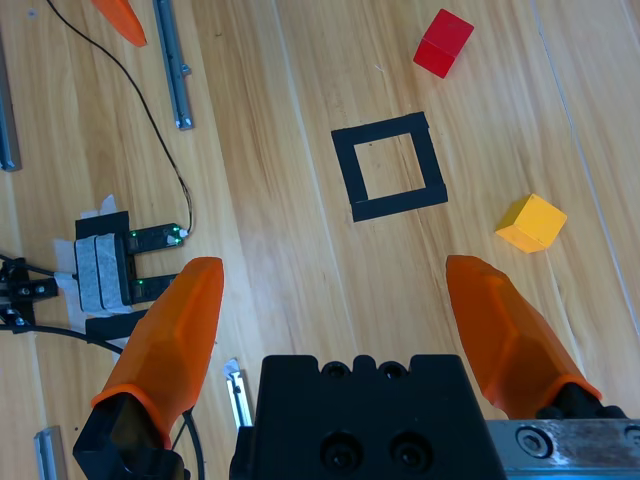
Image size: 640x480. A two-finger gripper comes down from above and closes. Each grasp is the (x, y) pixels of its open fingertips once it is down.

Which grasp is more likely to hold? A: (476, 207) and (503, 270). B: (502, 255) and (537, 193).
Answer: B

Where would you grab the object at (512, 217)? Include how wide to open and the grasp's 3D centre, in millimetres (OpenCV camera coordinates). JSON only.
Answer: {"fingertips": [[492, 208], [552, 248]], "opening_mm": 73, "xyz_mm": [207, -21, 399]}

